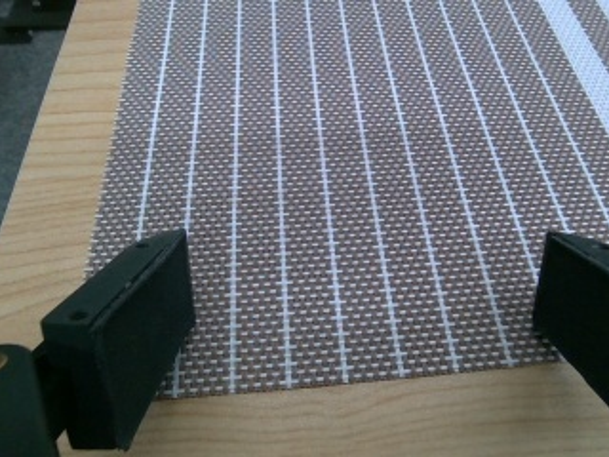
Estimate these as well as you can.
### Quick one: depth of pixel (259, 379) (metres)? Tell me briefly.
Along the camera's viewing axis, pixel (259, 379) is 0.094 m out.

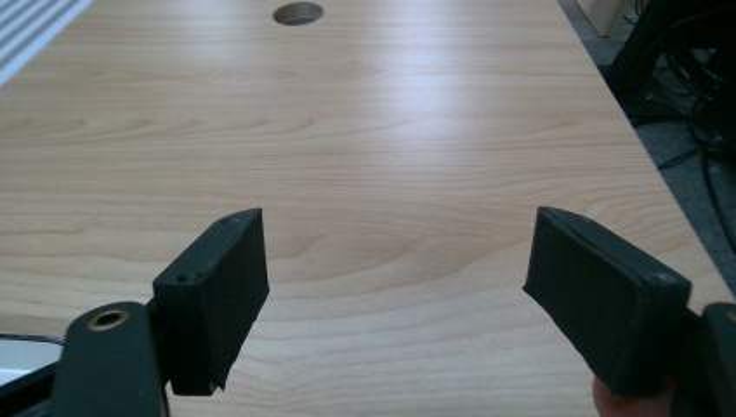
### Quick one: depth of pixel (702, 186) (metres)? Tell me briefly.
Along the camera's viewing axis, pixel (702, 186) is 1.070 m out.

